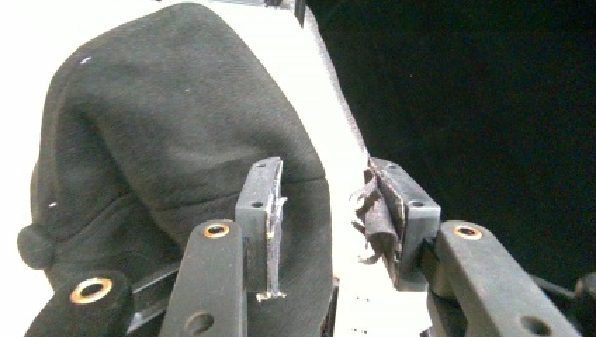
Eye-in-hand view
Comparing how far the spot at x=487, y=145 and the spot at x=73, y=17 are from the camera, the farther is the spot at x=487, y=145.
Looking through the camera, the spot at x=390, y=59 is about 1.057 m away.
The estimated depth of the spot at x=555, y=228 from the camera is 0.806 m.
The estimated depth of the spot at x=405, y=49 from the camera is 1.009 m.
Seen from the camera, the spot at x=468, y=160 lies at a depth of 0.931 m.
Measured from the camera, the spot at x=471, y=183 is 0.941 m away.
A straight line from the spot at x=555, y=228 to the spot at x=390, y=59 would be 0.698 m long.
